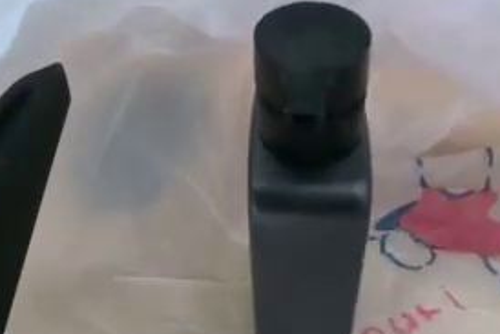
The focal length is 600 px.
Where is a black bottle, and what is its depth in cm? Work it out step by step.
Location: (309, 168)
Opposite edges: (249, 184), (371, 184)
Span in pixels = 371 - 249 = 122 px
True span: about 3.3 cm
Distance from the camera = focal length * true span / span in pixels = 600 * 3.3 / 122 = 16.2 cm
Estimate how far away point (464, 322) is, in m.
0.24
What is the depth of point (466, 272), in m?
0.26
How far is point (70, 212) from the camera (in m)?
0.23
